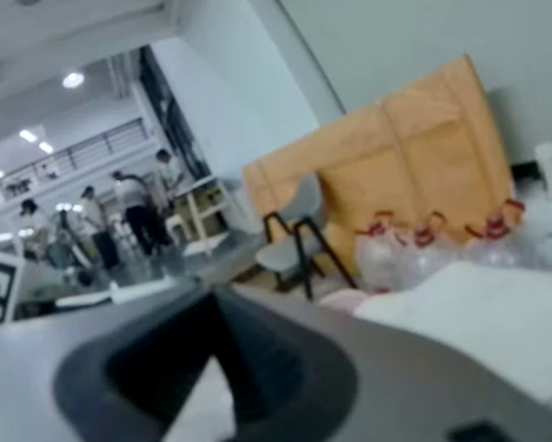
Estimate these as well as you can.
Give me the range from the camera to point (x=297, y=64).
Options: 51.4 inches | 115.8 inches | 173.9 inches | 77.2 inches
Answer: 51.4 inches
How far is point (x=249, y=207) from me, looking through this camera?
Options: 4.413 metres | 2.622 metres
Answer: 2.622 metres
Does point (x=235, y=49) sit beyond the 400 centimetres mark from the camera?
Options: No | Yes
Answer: No
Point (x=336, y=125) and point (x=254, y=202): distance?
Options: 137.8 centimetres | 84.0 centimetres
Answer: 137.8 centimetres
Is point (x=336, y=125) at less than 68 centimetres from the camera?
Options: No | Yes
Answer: No
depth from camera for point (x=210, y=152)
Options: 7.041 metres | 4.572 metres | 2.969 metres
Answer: 2.969 metres
